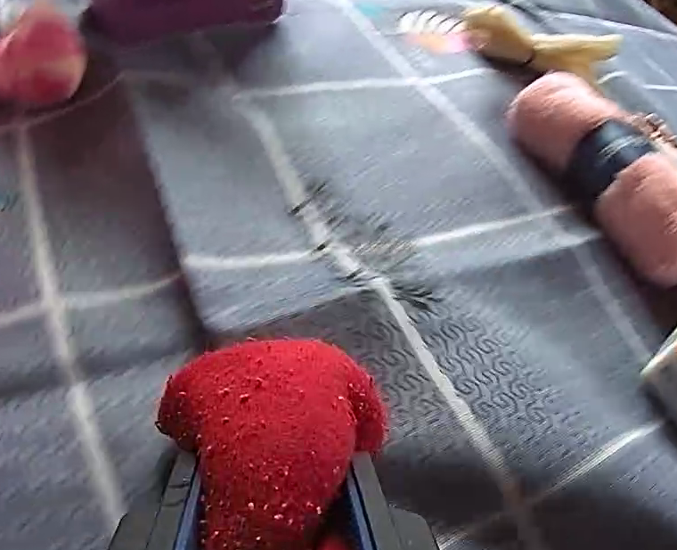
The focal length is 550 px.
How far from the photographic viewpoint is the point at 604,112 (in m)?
0.23

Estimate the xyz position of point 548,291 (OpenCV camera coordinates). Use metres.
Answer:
(0.080, 0.005, 0.199)

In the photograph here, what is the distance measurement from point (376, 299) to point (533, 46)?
23.1 cm

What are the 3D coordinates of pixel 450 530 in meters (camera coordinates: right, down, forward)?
(0.030, 0.065, 0.128)

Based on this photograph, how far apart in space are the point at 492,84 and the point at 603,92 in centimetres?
10.9

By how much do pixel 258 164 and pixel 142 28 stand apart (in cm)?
11.7

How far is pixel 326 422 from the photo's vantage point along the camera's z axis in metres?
0.10

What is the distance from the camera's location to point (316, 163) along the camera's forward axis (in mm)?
215

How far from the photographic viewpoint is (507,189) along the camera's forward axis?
0.23m

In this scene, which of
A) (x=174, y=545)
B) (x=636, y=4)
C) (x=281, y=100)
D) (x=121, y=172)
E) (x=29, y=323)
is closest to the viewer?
(x=174, y=545)

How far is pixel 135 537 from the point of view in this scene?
3.02 inches

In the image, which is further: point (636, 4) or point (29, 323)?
point (636, 4)

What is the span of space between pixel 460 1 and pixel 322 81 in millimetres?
194

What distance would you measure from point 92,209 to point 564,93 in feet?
0.72

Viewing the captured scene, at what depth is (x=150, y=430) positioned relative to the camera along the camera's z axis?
5.15 inches

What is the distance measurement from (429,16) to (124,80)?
0.23 metres

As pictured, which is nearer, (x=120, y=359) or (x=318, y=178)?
(x=120, y=359)

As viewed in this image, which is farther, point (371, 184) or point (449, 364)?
point (371, 184)

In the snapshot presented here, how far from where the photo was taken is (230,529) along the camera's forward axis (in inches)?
3.41

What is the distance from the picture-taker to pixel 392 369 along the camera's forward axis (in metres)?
0.15

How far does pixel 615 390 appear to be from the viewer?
175 mm

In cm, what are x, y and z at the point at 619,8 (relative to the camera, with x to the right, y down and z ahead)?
(31.2, -29.2, 48.9)

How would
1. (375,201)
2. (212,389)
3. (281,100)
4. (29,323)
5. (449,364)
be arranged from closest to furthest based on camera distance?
(212,389)
(29,323)
(449,364)
(375,201)
(281,100)
